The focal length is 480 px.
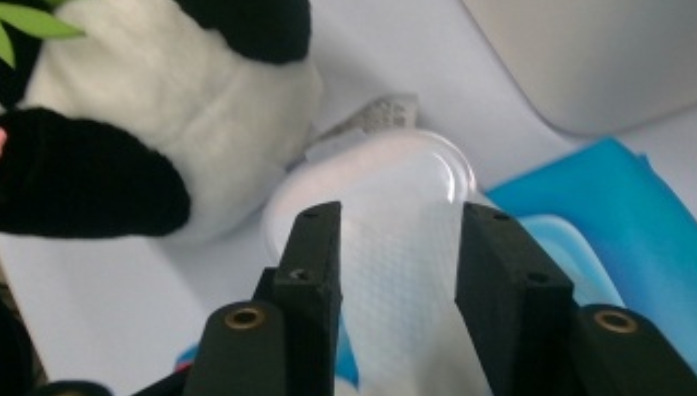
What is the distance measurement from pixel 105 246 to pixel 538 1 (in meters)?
0.252

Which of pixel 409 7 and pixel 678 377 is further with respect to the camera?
pixel 409 7

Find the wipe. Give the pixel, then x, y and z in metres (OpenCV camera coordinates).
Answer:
[394,272], at (0.017, 0.027, 0.170)

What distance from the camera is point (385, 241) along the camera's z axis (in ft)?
0.588

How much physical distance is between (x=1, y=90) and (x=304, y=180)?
12.8 centimetres

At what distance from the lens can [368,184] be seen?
7.71 inches

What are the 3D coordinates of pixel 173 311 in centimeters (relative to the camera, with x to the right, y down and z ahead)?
(-9.0, 5.8, 24.3)

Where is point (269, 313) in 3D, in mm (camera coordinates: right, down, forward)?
(-11, 17, 69)

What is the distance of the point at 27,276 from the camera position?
0.268m

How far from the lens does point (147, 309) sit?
0.807ft

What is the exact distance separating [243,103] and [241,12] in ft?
0.125

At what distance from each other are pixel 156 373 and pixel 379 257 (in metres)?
0.134

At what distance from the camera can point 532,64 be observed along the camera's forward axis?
229 millimetres

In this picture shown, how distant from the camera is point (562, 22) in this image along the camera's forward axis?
0.189 m

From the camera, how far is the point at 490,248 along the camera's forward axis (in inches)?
3.37

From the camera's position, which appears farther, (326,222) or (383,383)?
(383,383)

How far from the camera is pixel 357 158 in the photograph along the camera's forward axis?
0.203 m

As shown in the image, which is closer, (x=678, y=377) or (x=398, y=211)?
(x=678, y=377)
